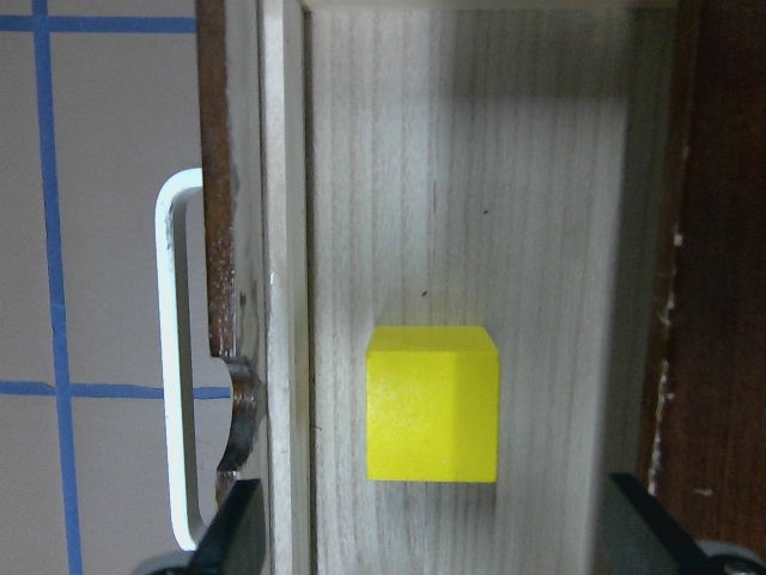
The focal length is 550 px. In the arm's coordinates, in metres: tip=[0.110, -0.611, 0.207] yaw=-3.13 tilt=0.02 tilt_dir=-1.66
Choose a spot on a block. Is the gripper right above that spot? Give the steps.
Block: at (432, 376)
Where the gripper would land: (421, 436)
Error right in the picture: about 0.005 m
Error up in the picture: about 0.022 m
Picture right, in the arm's axes = (cos(yaw), sin(yaw)) = (cos(-3.13), sin(-3.13)) = (-1.000, -0.012)
Picture up, in the arm's axes = (-sin(yaw), cos(yaw)) = (0.012, -1.000)
Move = error right * picture right + error up * picture up = 0.005 * (-1.000, -0.012) + 0.022 * (0.012, -1.000) = (-0.005, -0.022) m
New position = tip + move = (0.110, -0.611) + (-0.005, -0.022) = (0.105, -0.633) m
Distance to move = sqrt((-0.005)^2 + (-0.022)^2) = 0.023 m
Lined up (within 0.02 m)? 0.023 >= 0.02, so no
